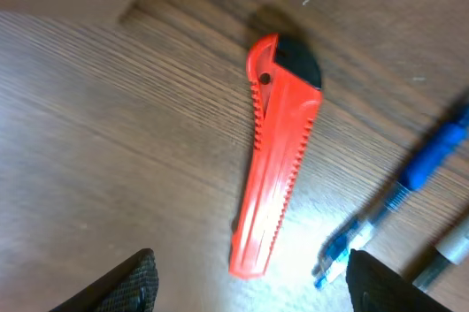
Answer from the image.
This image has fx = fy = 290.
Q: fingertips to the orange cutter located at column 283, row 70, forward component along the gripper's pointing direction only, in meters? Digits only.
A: 0.067
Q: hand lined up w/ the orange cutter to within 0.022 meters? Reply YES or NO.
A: NO
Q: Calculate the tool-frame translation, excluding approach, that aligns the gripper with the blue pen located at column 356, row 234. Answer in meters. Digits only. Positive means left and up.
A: -0.063, -0.046
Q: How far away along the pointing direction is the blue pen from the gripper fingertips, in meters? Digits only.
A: 0.070
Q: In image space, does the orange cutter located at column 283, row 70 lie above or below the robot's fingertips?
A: above
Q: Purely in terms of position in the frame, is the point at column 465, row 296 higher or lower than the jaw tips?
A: lower
